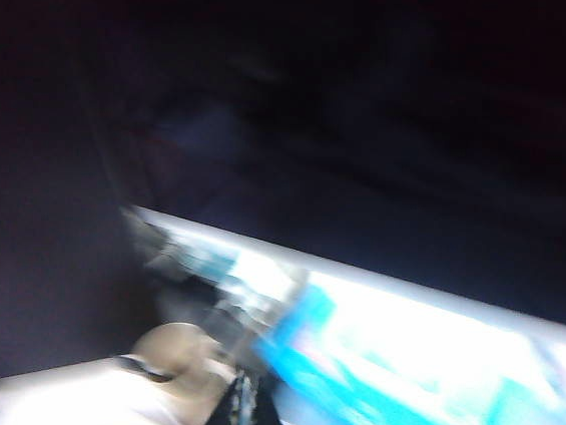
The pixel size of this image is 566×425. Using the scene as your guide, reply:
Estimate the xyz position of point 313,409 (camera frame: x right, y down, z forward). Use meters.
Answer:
(0.026, 0.173, 0.404)

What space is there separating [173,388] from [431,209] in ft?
1.131

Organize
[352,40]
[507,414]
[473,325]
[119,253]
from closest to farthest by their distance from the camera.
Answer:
[352,40]
[507,414]
[473,325]
[119,253]

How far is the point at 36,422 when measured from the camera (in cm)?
54.5

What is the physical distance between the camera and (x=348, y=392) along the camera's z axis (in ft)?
1.228

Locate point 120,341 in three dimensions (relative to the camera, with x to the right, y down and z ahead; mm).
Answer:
(-189, 150, 543)

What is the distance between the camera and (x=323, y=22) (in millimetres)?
269

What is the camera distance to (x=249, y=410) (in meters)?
0.089

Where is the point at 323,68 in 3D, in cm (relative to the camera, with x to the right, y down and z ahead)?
(2.6, -9.2, 28.9)

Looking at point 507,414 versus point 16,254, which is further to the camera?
point 16,254

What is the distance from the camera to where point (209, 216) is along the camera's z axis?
0.428 metres

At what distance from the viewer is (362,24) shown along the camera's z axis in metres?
0.258

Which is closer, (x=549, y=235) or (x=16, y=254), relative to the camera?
(x=549, y=235)

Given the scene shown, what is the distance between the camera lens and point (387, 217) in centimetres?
32.7

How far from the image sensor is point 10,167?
398 millimetres

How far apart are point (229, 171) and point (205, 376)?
0.811ft

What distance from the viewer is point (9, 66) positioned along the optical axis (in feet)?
1.164

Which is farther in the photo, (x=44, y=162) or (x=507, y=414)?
(x=44, y=162)

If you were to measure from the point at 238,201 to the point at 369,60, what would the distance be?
176mm

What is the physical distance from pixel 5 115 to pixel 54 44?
72mm

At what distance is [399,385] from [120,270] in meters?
0.301

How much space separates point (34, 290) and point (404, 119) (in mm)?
407

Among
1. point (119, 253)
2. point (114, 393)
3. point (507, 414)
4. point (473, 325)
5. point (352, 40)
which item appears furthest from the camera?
point (114, 393)
